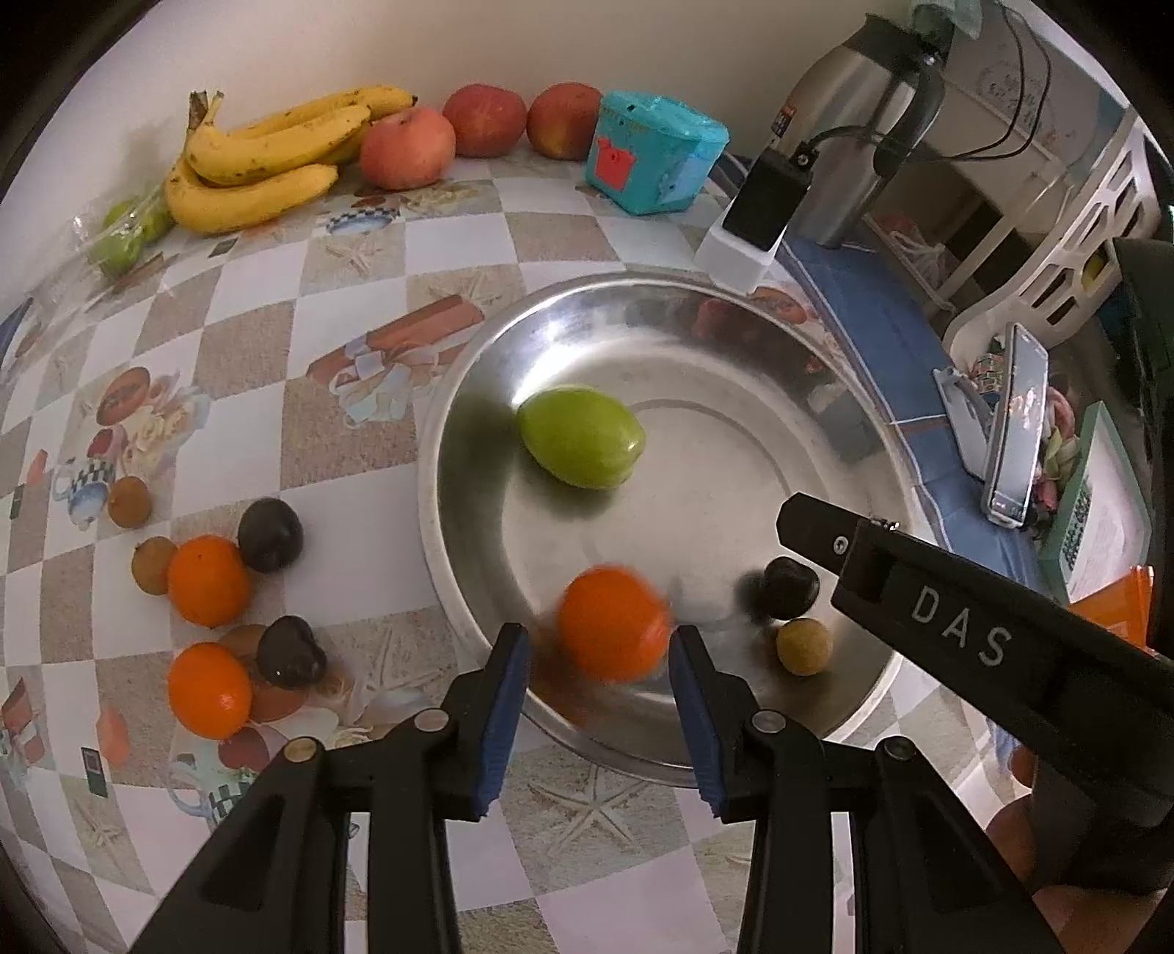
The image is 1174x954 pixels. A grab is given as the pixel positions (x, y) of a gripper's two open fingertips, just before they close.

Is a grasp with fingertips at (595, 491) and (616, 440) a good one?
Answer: No

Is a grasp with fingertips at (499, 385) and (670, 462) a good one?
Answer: No

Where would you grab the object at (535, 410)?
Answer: [[539, 530], [595, 386]]

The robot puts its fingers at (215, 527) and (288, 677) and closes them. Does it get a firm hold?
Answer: No

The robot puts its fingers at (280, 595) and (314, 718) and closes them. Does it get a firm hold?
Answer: Yes

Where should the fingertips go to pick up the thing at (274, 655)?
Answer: [[293, 718], [302, 591]]

